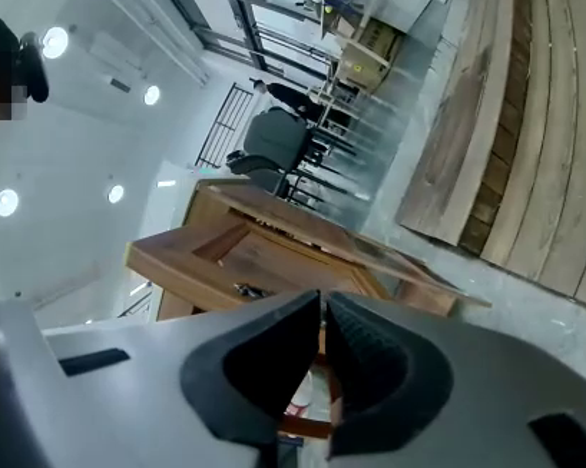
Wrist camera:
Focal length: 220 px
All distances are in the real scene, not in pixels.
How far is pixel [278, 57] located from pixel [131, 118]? 4.07 m
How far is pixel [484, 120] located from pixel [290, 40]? 4.03 m
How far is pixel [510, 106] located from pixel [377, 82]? 1.75 m
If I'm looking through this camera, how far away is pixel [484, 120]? 0.38 m
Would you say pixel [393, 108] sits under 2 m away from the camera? Yep
